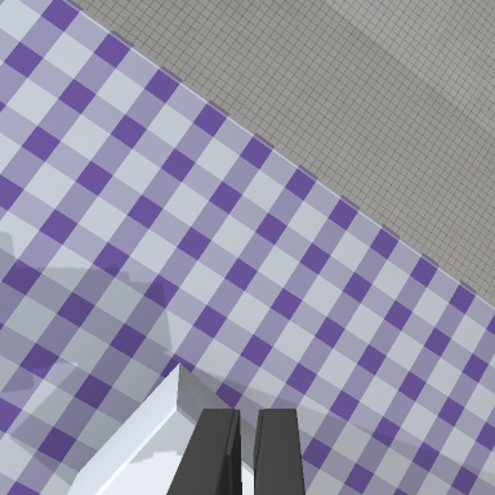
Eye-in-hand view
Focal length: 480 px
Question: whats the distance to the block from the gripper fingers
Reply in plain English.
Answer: 1.3 inches away.

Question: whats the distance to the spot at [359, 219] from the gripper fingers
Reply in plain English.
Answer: 4.5 inches away.

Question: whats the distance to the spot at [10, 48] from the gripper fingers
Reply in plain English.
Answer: 6.5 inches away.

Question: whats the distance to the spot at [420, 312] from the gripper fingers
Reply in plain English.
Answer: 4.6 inches away.

